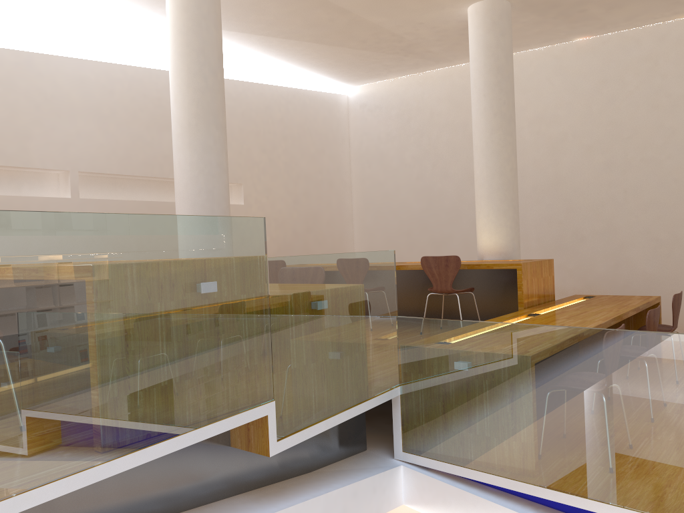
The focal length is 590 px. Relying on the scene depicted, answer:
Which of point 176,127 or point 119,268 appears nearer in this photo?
point 119,268

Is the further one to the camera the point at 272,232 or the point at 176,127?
the point at 272,232

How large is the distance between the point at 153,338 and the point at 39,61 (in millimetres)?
4576

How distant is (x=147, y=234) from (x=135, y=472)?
0.90 meters

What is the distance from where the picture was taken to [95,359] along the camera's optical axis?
1.80 meters

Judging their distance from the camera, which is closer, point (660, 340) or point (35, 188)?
point (660, 340)

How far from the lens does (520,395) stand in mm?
2859

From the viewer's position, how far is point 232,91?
7265mm

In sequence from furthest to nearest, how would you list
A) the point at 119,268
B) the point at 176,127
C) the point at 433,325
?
the point at 176,127 → the point at 433,325 → the point at 119,268

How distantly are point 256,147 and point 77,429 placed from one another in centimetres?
613

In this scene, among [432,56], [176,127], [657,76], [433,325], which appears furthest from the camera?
[432,56]

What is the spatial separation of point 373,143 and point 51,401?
24.8 ft

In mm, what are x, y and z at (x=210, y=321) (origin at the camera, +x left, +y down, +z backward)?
(488, 241, -2191)

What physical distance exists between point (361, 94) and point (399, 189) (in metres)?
1.61

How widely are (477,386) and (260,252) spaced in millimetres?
1363

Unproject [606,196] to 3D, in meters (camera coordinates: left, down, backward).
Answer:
(-3.05, -0.70, -6.83)

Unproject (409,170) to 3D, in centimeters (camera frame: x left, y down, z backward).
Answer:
(-96, -123, -847)

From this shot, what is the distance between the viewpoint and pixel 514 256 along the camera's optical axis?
5867 mm

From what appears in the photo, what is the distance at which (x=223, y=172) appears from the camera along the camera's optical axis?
15.4 ft

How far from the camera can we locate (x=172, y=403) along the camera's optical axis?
204 centimetres

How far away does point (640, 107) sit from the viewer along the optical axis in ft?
21.6

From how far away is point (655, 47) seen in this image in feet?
21.2

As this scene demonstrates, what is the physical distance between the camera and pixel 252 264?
94.0 inches
